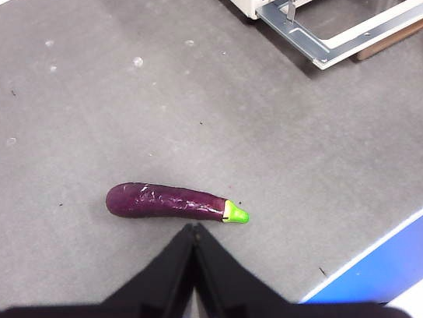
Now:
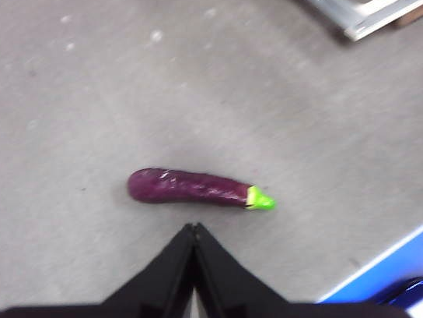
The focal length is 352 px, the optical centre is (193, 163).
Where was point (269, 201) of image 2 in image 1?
[244, 214]
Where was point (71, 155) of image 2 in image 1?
[50, 171]
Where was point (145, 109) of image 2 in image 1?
[125, 128]
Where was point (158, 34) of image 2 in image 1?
[139, 60]
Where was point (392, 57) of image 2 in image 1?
[353, 87]
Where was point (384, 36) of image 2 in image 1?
[345, 68]
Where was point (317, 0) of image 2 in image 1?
[286, 34]
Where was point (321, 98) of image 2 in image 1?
[290, 121]
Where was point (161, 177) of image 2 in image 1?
[141, 190]
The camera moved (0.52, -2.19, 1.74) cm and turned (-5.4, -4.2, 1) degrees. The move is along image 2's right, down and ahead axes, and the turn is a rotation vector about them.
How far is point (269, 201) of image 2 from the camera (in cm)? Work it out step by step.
In image 1: (244, 214)
Lens distortion: small
With the camera's turn undone = (244, 214) rotated by (5.4, 4.2, -1) degrees = (271, 180)
Parallax in y = 180 - 201 = -21 px
Pixels from centre = 180 - 163 = 17 px
Depth = (focal length * move down - pixels from centre * move ahead) / parallax = (352 * (-2.19) - 17 * 1.74) / (-21) = (-770.88 - 29.58) / (-21) = -800.46 / (-21) = 38.1 cm
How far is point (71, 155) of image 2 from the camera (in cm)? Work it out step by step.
In image 1: (50, 171)
Lens distortion: small
With the camera's turn undone = (50, 171) rotated by (5.4, 4.2, -1) degrees = (79, 140)
Parallax in y = 140 - 155 = -15 px
Pixels from centre = 140 - 163 = -23 px
Depth = (focal length * move down - pixels from centre * move ahead) / parallax = (352 * (-2.19) - (-23) * 1.74) / (-15) = (-770.88 - (-40.02)) / (-15) = -730.86 / (-15) = 48.7 cm
